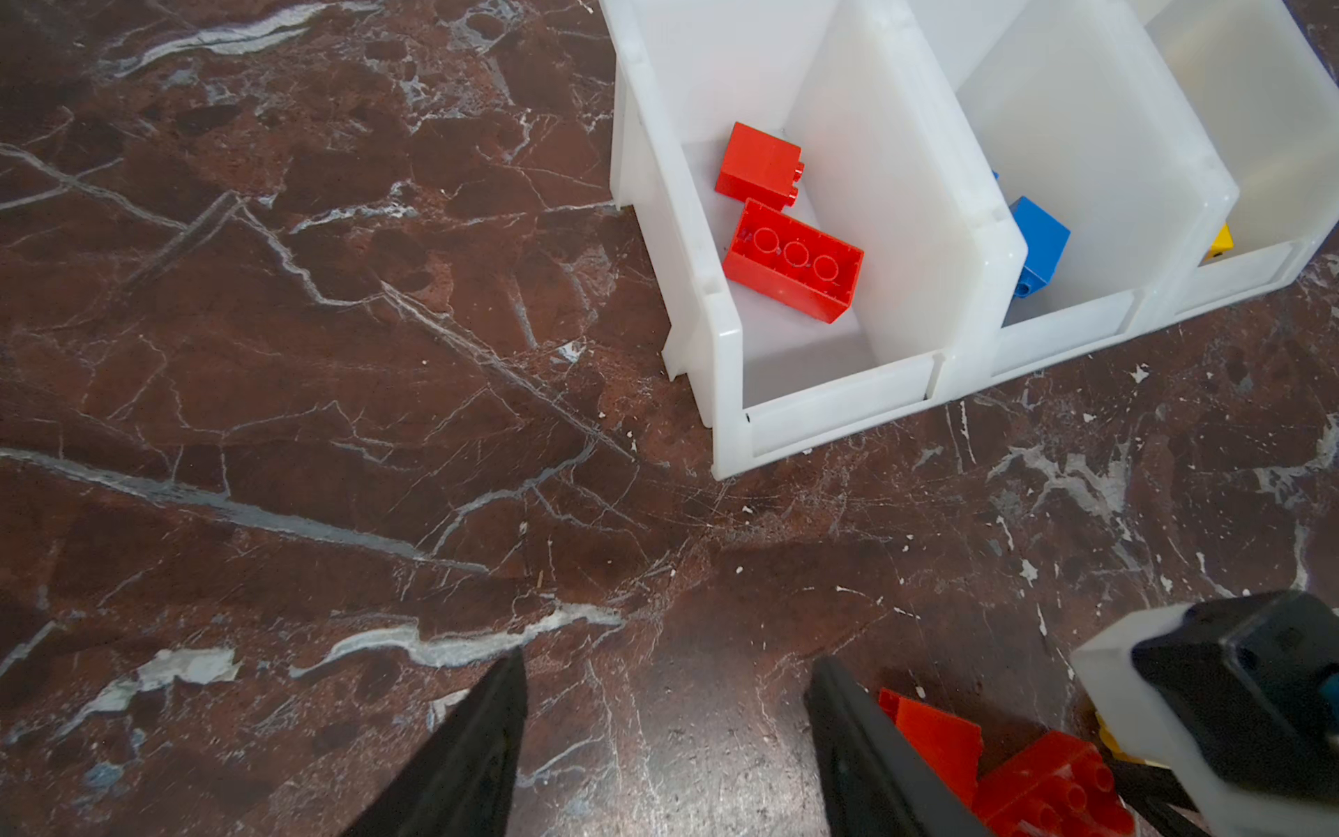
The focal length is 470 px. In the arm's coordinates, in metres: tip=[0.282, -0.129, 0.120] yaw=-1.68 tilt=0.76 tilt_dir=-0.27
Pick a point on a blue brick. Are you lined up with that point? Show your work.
Blue brick: at (1043, 231)
Going straight down, the gripper lands at: (620, 622)
Error right in the picture ≈ 0.214 m
Error up in the picture ≈ 0.177 m
Picture right, in the arm's axes = (cos(yaw), sin(yaw)) = (cos(-1.68), sin(-1.68)) = (-0.109, -0.994)
Picture up, in the arm's axes = (-sin(yaw), cos(yaw)) = (0.994, -0.109)
Move = error right × picture right + error up × picture up = 0.214 × (-0.109, -0.994) + 0.177 × (0.994, -0.109) = (0.153, -0.232) m
Goal = tip + move = (0.282, -0.129) + (0.153, -0.232) = (0.435, -0.361) m
Distance to move = √(0.153² + (-0.232)²) = 0.278 m
Lined up (within 0.02 m)? 0.278 ≥ 0.02, so no
